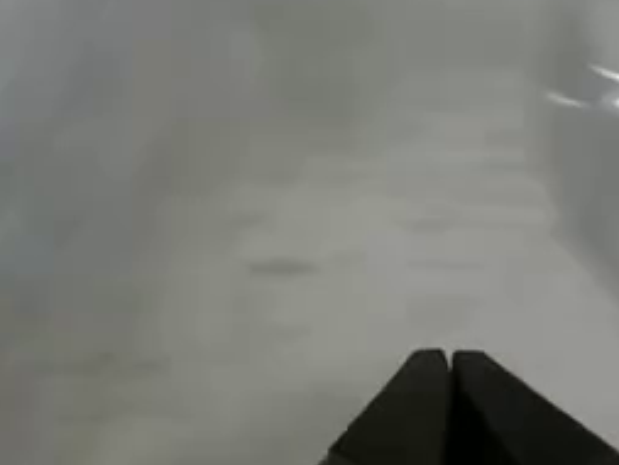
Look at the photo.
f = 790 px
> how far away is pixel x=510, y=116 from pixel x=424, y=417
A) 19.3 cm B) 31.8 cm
A)
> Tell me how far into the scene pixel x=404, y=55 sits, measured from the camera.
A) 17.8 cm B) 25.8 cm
B)
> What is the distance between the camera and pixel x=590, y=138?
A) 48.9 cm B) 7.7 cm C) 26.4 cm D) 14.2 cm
C)
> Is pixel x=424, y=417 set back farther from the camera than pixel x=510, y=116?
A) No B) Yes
A)
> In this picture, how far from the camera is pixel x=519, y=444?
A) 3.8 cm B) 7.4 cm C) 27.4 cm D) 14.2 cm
B)
